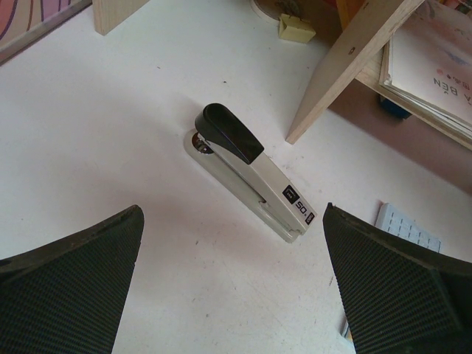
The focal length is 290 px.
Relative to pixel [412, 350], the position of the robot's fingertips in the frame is higher.
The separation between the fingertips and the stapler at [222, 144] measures 12 cm.
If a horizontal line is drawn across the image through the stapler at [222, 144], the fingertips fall below it.
